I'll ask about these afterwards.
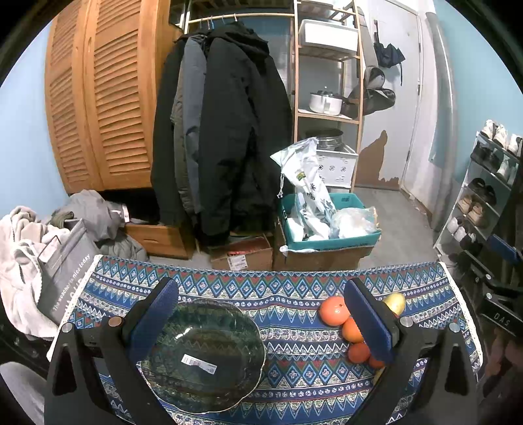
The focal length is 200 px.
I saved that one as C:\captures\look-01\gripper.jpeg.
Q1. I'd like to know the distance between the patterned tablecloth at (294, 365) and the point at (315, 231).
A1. roughly 46.7 centimeters

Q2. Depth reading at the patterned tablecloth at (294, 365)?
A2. roughly 29.8 centimeters

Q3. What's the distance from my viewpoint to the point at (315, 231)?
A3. roughly 68.2 centimeters

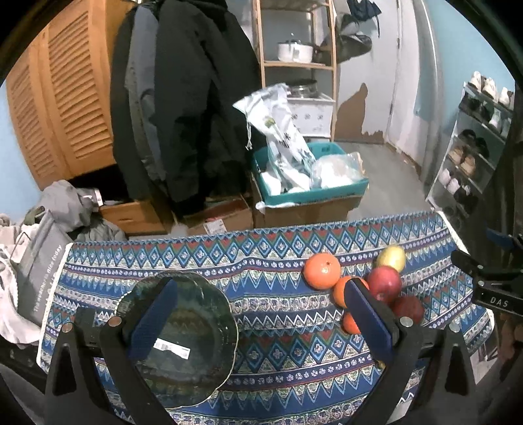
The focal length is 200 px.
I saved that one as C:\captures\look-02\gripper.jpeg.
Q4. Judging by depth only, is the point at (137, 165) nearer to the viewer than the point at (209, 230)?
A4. yep

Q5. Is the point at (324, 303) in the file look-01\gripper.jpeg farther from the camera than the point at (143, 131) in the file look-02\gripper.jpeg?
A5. nope

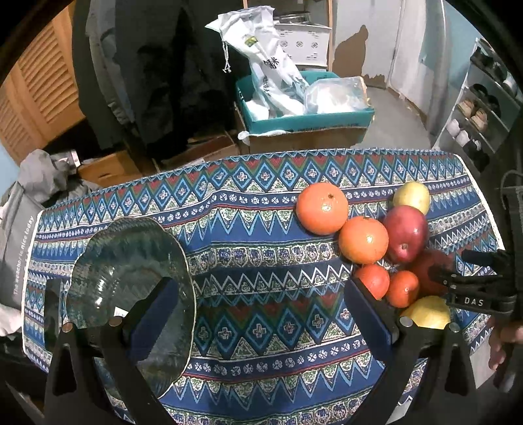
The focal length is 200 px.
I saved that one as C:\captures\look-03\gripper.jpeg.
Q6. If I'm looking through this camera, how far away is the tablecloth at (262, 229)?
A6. roughly 25.4 centimeters

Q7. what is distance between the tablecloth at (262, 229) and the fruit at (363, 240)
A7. roughly 12.4 centimeters

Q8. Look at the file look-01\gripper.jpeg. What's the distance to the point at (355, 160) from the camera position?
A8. roughly 77.8 centimeters

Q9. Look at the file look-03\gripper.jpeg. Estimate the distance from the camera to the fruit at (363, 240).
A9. roughly 20.2 centimeters

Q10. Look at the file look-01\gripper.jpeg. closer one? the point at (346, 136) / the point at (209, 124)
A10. the point at (209, 124)

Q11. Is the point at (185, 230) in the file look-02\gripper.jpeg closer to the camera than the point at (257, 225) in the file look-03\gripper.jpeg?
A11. nope

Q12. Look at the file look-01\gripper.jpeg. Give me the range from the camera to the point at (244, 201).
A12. roughly 74.9 centimeters

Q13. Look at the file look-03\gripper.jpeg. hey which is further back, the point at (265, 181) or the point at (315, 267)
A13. the point at (265, 181)

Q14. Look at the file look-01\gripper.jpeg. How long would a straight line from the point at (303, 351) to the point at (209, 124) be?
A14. roughly 61.8 centimeters

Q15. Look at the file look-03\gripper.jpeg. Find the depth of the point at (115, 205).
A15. roughly 29.2 centimeters

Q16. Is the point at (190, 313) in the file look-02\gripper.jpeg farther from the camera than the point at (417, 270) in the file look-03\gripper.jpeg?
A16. yep

